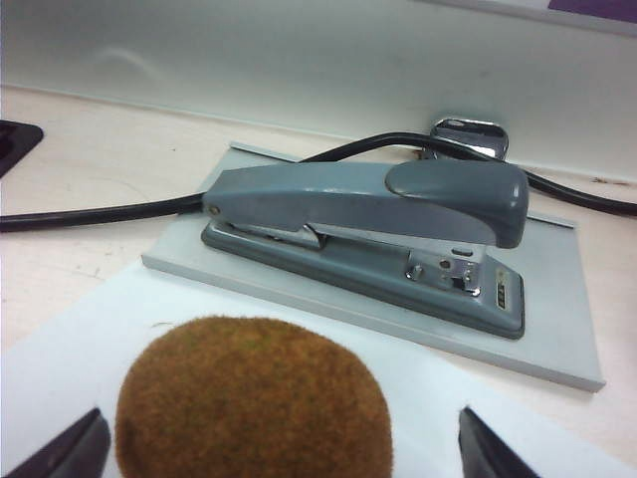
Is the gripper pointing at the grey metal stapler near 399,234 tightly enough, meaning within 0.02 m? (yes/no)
No
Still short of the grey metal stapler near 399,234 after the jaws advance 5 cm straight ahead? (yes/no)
Yes
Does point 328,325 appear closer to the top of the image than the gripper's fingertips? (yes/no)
Yes
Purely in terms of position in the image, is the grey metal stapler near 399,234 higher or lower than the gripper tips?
Higher
